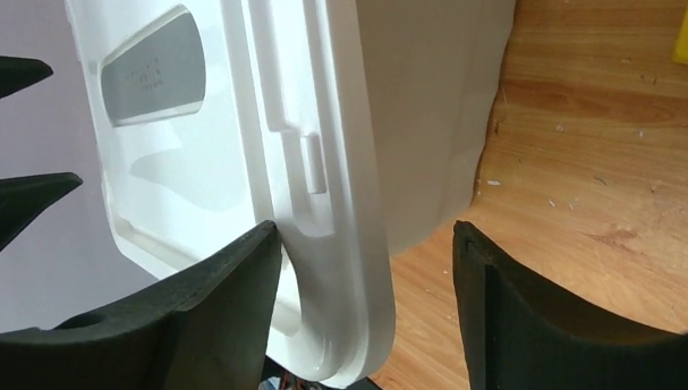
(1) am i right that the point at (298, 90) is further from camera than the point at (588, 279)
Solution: no
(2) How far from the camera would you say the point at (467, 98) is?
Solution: The depth is 9.8 inches.
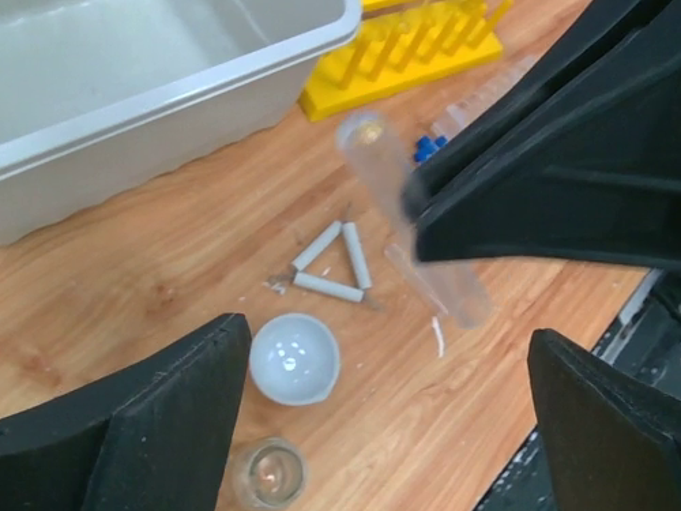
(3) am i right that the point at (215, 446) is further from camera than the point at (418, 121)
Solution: no
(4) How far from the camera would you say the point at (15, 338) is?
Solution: The depth is 15.6 inches.
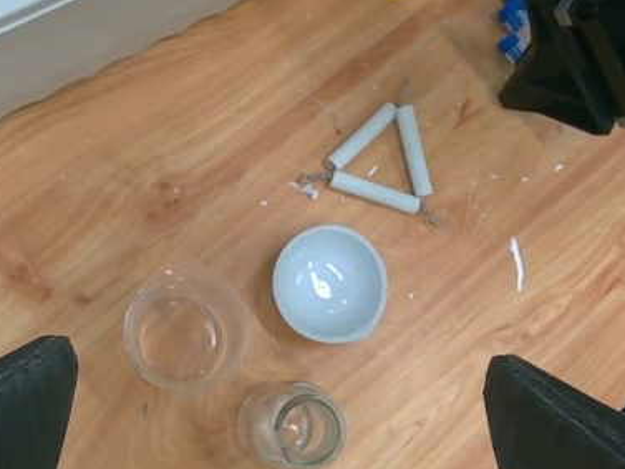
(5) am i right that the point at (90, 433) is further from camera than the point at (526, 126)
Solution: no
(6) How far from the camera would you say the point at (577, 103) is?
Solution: The depth is 16.0 inches.
